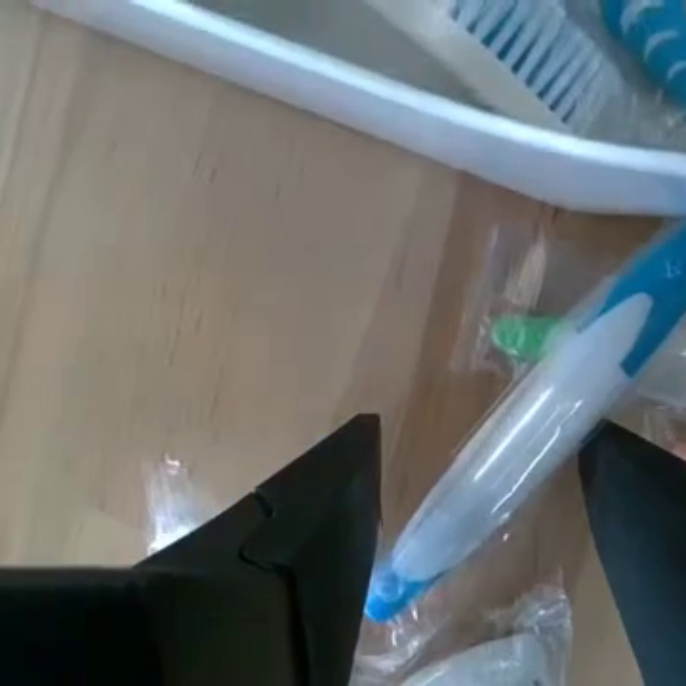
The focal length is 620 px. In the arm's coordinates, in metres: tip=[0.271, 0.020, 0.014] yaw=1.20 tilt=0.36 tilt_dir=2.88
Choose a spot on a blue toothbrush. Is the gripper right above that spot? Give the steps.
Blue toothbrush: at (576, 412)
Spot straight below the gripper: (482, 455)
Offset right in the picture ≈ 0.015 m
Offset up in the picture ≈ 0.008 m
Picture right, in the arm's axes = (cos(yaw), sin(yaw)) = (cos(1.20), sin(1.20)) = (0.362, 0.932)
Picture up, in the arm's axes = (-sin(yaw), cos(yaw)) = (-0.932, 0.362)
Move = offset right · picture right + offset up · picture up = 0.015 · (0.362, 0.932) + 0.008 · (-0.932, 0.362) = (-0.002, 0.017) m
Target = tip + move = (0.271, 0.020) + (-0.002, 0.017) = (0.269, 0.037) m
Length of the move = √((-0.002)² + 0.017²) = 0.017 m
Lined up (within 0.02 m)? 0.017 < 0.02, so yes
